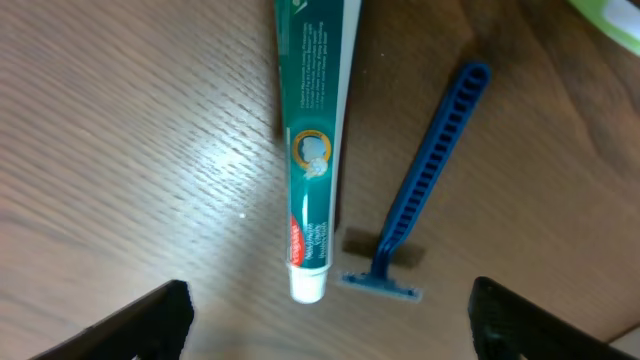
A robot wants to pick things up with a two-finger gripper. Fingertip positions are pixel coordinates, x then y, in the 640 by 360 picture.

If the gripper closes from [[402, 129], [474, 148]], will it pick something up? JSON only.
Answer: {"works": true}

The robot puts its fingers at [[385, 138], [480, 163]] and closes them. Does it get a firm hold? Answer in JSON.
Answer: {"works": true}

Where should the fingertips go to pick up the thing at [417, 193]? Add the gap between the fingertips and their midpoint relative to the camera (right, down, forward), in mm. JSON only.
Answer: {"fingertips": [[350, 181], [467, 211]], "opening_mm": 58, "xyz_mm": [41, 8, 151]}

